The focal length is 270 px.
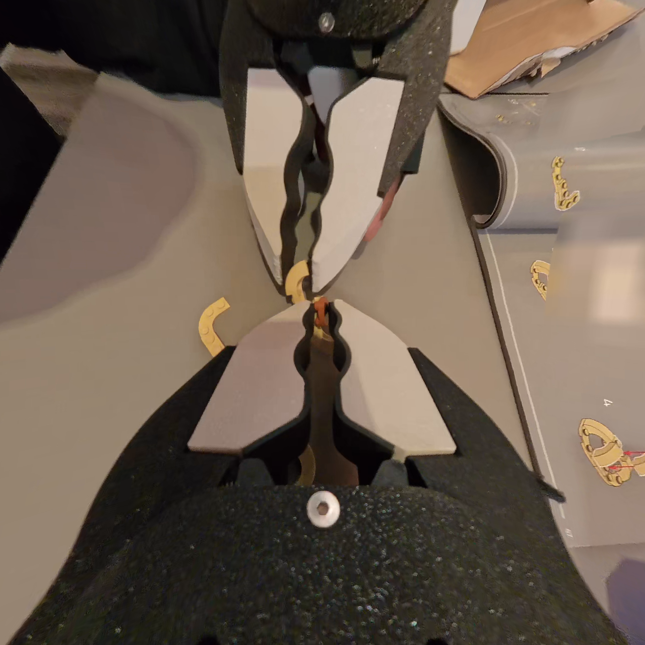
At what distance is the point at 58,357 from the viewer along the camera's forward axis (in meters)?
0.152

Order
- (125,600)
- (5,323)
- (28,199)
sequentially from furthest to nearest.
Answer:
(28,199) > (5,323) > (125,600)

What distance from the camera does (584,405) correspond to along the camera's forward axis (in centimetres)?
15.4

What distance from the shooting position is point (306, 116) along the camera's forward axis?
11.5cm

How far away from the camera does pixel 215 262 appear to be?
6.97 inches

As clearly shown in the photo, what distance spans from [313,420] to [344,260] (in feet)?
0.284

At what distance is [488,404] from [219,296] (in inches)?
6.76

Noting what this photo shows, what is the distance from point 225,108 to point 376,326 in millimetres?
117

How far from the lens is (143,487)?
0.056m

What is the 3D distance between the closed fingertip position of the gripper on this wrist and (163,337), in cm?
9.6

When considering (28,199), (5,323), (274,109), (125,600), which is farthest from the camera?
(28,199)

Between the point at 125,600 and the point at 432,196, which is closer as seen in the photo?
the point at 125,600

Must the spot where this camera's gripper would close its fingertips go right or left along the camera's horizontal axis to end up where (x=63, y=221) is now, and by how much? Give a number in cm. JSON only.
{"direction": "left", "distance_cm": 17.3}

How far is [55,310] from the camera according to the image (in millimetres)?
161

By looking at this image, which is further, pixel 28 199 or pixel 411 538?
pixel 28 199

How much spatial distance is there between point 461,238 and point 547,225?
0.176 feet

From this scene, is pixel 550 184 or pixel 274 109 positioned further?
pixel 550 184

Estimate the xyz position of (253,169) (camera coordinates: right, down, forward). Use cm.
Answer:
(-3.2, -7.1, 12.5)

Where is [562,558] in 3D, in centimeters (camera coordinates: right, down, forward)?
(4.2, 4.1, 4.7)

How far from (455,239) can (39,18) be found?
0.348m

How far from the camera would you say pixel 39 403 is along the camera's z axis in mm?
144

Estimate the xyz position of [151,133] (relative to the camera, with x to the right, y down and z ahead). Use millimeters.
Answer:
(-134, -148, 211)

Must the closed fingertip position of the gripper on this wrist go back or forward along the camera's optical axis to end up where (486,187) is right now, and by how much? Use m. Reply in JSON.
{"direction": "forward", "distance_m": 0.065}

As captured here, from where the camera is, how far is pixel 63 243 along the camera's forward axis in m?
0.176

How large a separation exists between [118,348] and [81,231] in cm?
8.9

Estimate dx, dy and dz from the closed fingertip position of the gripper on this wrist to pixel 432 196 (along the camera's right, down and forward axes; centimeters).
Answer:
(8.3, -8.5, 6.0)

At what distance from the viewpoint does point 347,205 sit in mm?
120
